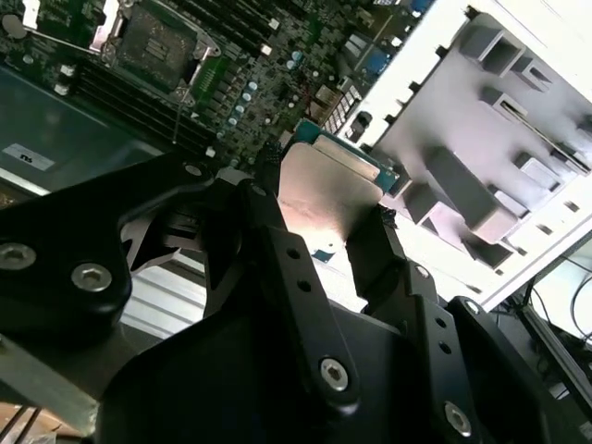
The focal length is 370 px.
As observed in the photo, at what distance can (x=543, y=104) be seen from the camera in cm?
37.5

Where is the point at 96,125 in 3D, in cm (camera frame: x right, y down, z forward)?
(-19.7, -9.5, 36.3)

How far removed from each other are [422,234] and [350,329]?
415 millimetres

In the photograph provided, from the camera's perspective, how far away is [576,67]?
36.3 centimetres

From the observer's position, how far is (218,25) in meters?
0.328

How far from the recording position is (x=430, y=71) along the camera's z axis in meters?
0.366

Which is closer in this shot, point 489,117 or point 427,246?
point 489,117

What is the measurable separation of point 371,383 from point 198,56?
0.342 metres

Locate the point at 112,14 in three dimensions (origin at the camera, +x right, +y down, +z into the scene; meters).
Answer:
(-0.158, -0.179, 0.314)

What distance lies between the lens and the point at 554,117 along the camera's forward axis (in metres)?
0.382

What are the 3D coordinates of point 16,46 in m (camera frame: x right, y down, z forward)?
(-0.258, -0.161, 0.337)

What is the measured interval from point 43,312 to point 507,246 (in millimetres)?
463

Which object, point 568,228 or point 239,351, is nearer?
point 239,351

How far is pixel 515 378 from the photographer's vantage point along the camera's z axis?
0.288 feet

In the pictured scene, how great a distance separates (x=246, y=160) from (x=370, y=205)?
0.266 meters

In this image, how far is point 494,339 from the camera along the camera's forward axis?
0.098 m

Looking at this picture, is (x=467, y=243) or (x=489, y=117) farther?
(x=467, y=243)

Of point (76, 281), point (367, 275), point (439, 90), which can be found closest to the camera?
point (76, 281)

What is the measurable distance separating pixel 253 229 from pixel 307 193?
0.186 feet

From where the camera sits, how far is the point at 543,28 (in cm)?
34.5

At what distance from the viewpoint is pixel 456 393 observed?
72 mm

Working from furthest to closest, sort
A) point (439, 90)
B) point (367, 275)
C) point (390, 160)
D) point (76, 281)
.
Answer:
1. point (390, 160)
2. point (439, 90)
3. point (367, 275)
4. point (76, 281)

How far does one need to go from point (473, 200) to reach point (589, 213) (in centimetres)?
25.5
